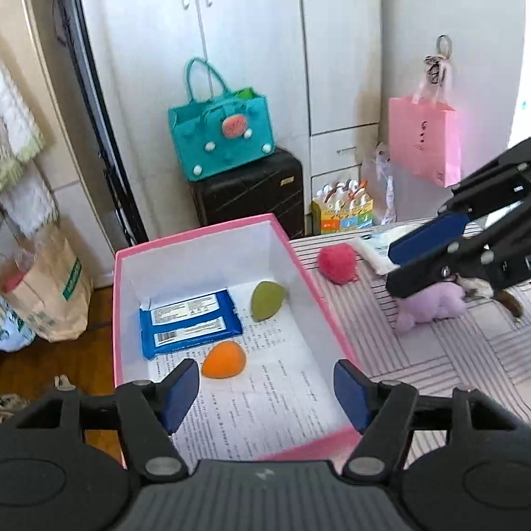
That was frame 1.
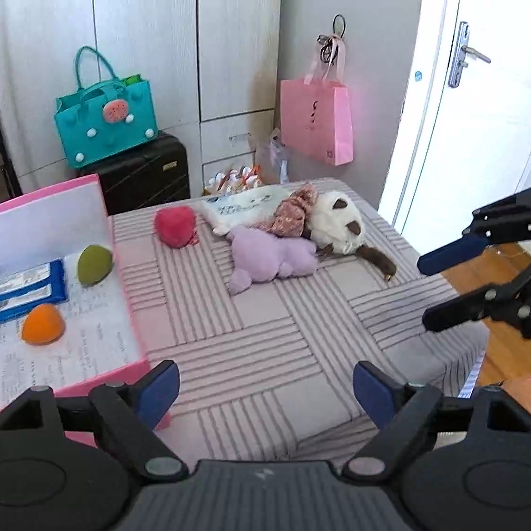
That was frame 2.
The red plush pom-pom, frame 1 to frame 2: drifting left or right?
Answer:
Left
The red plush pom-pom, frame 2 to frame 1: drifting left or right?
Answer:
Right
